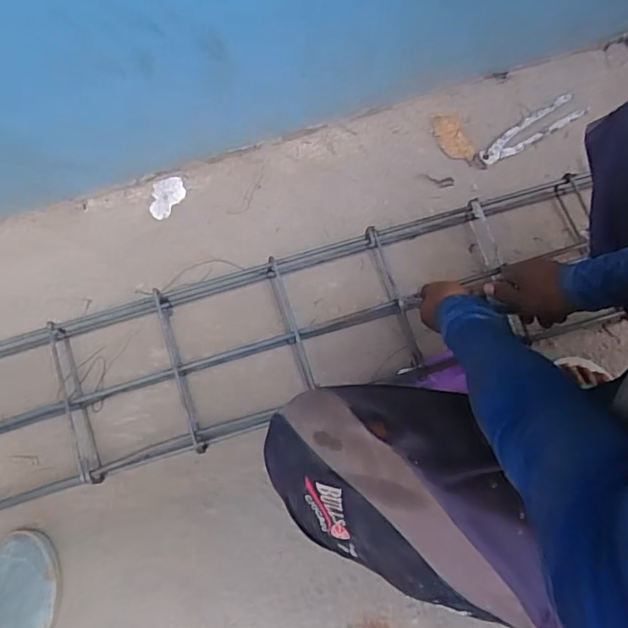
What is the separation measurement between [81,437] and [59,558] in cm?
16.7

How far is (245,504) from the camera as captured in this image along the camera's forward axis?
0.796 metres

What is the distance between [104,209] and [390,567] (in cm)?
73.5

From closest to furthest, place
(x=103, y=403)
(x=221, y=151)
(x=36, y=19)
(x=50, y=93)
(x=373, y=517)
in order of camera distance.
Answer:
(x=373, y=517) < (x=36, y=19) < (x=50, y=93) < (x=103, y=403) < (x=221, y=151)

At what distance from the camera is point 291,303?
0.898 metres

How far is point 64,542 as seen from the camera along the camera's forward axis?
792 mm

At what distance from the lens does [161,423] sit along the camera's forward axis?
0.841 metres

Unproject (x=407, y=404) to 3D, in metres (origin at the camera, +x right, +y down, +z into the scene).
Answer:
(0.086, 0.084, 0.507)

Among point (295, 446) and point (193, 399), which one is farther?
point (193, 399)

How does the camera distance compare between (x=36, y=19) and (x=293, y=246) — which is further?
(x=293, y=246)

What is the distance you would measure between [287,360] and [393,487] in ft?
1.453

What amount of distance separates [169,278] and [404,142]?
1.533 ft

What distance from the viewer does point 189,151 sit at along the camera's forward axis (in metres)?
0.925

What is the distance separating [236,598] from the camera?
763mm

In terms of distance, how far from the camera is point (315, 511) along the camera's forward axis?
48.1cm

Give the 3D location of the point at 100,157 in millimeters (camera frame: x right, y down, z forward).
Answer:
(-339, -248, 875)

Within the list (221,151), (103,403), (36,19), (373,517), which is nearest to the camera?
(373,517)

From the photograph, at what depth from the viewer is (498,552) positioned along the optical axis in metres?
0.444

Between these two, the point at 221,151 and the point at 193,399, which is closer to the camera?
the point at 193,399

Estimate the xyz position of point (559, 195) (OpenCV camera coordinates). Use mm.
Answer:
(411, -199, 926)

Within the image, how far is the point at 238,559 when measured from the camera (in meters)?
0.777

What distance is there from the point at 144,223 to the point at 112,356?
0.230 metres

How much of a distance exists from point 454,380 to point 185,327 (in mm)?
429
